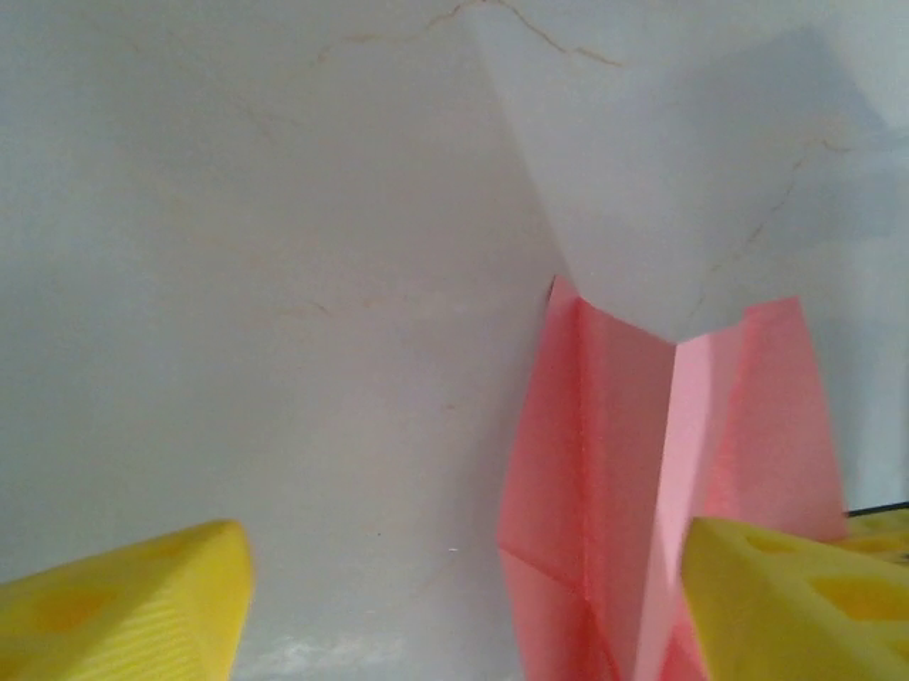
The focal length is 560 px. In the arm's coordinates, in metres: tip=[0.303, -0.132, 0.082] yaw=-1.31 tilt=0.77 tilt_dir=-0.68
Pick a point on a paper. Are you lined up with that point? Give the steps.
Paper: at (583, 517)
Spot straight below the gripper: (305, 470)
Offset right in the picture ≈ 0.109 m
Offset up in the picture ≈ -0.035 m
Picture right, in the arm's axes = (cos(yaw), sin(yaw)) = (cos(-1.31), sin(-1.31)) = (0.258, -0.966)
Picture up, in the arm's axes = (-sin(yaw), cos(yaw)) = (0.966, 0.258)
Move = offset right × picture right + offset up × picture up = 0.109 × (0.258, -0.966) + (-0.035) × (0.966, 0.258) = (-0.006, -0.114) m
New position = tip + move = (0.303, -0.132) + (-0.006, -0.114) = (0.297, -0.246) m
Length of the move = √((-0.006)² + (-0.114)²) = 0.114 m
Lined up (within 0.02 m)? 0.114 ≥ 0.02, so no
